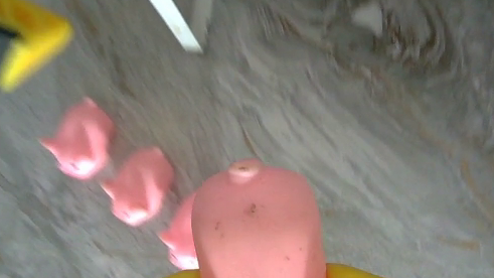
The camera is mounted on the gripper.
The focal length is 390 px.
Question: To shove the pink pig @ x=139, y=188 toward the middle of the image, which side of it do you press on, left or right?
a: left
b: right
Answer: a: left

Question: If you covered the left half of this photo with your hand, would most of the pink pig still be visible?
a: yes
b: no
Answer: b: no

